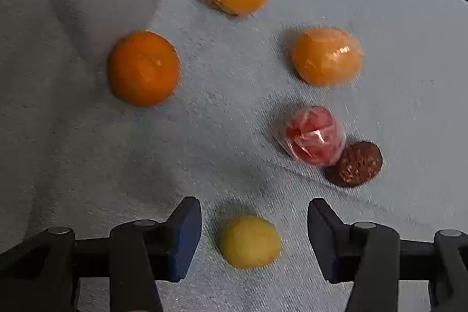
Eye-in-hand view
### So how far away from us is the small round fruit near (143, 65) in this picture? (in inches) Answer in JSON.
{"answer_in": 7.2}

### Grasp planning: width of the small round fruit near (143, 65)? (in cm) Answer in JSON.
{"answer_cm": 3.6}

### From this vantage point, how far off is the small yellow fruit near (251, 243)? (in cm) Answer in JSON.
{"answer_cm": 17.4}

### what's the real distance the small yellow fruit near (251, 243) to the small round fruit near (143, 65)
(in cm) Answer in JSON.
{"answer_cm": 9.9}

